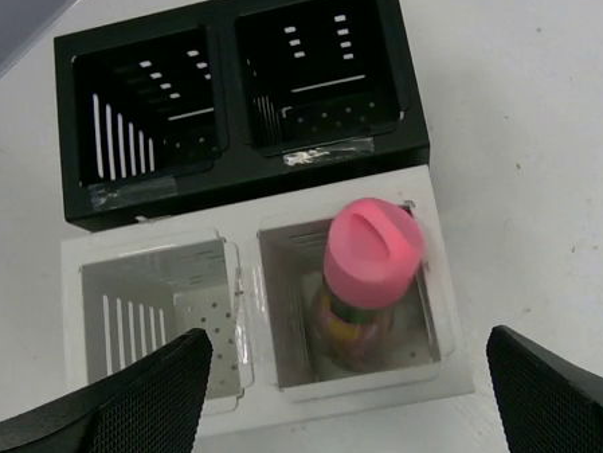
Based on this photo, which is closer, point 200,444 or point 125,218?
point 125,218

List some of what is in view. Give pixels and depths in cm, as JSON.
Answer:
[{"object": "white box", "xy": [246, 320], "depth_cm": 24.4}]

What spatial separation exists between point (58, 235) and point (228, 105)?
8.80 inches

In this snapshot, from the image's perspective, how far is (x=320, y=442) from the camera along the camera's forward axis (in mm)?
346

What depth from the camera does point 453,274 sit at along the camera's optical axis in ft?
1.167

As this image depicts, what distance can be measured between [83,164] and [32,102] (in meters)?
0.216

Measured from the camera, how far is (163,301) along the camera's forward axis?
1.137ft

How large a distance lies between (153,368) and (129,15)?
42.2cm

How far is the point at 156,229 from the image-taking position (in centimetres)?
26.6

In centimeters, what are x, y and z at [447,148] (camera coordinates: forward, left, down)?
(37.9, -10.6, -5.6)

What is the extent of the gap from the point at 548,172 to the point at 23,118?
0.414 m

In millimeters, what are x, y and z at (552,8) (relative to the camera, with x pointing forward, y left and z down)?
(388, -188, -164)

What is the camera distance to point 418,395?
0.727 feet

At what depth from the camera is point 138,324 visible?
1.013 ft

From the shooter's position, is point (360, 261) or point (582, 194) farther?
point (582, 194)

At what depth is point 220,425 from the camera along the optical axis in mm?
236

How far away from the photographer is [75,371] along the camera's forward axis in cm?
25.5

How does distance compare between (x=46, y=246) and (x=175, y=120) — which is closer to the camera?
(x=175, y=120)
